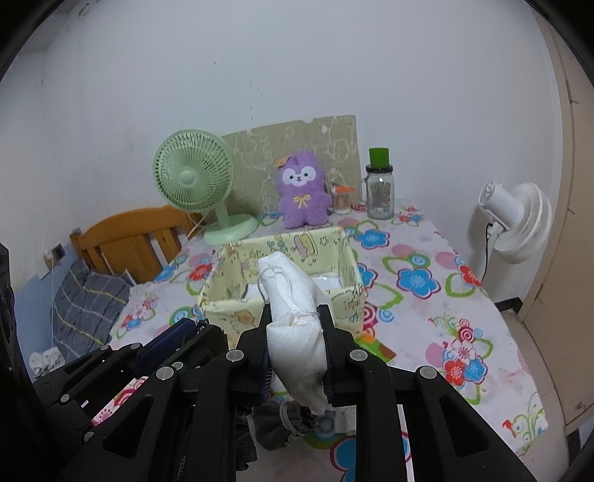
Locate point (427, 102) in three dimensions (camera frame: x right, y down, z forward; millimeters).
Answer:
(407, -467, 497)

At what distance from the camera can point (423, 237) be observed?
0.47 m

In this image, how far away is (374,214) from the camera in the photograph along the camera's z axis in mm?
568

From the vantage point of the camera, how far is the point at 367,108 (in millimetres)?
544

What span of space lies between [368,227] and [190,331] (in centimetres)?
49.7

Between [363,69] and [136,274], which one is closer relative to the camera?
[363,69]

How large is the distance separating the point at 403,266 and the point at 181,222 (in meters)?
0.72

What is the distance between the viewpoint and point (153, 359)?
106 millimetres

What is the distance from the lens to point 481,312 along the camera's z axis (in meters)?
0.26

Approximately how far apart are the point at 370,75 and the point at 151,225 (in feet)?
3.04

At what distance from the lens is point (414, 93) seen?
0.49 meters

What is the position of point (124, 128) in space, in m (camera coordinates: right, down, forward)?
(-0.649, -0.477, 0.586)

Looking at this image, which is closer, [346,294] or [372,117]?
[346,294]

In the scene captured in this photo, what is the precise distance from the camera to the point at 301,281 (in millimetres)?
116

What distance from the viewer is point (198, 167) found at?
1.498 ft

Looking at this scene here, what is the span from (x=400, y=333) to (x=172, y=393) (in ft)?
0.96

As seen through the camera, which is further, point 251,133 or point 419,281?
point 251,133
